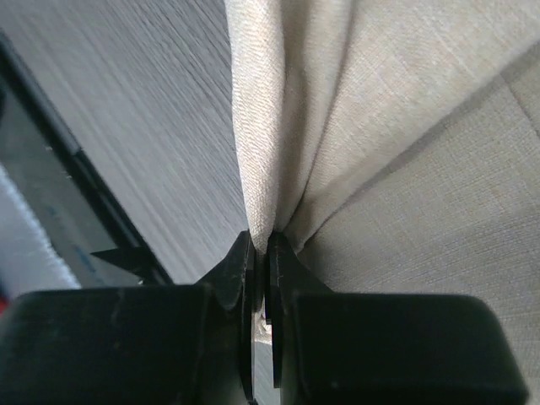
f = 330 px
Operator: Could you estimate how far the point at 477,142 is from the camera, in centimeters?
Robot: ~9.9 cm
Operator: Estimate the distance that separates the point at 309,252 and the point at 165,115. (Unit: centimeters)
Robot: ~10.2 cm
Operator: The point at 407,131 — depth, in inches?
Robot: ~4.0 in
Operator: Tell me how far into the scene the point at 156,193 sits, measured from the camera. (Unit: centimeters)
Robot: ~20.2 cm
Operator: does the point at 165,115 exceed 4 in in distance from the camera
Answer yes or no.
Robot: Yes
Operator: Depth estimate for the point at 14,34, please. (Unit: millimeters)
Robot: ~229 mm
